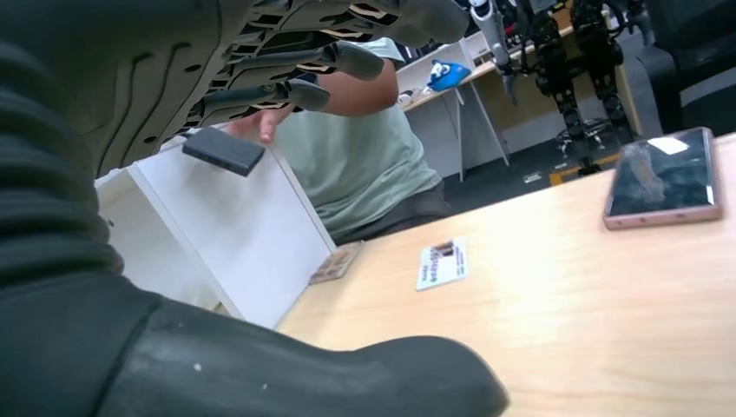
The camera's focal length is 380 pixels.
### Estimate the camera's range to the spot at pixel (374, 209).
850mm

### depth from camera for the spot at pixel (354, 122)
827mm

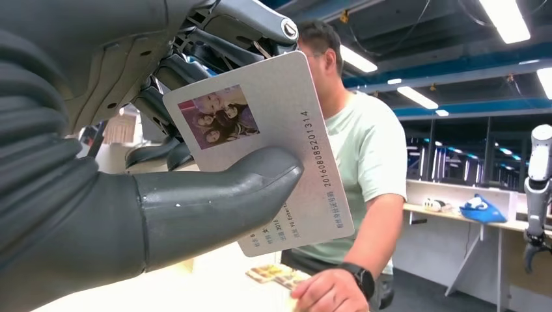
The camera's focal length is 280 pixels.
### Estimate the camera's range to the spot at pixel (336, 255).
844mm

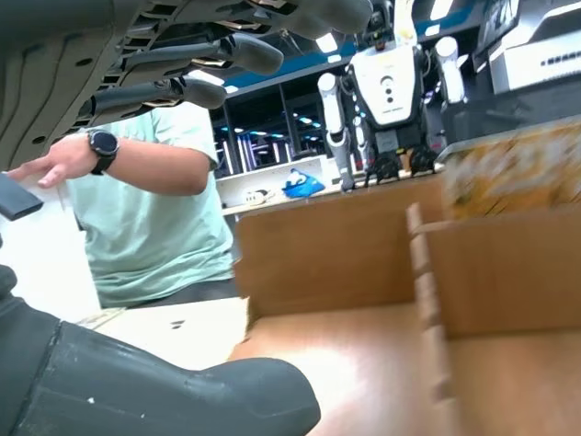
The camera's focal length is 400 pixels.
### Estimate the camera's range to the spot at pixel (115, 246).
920mm

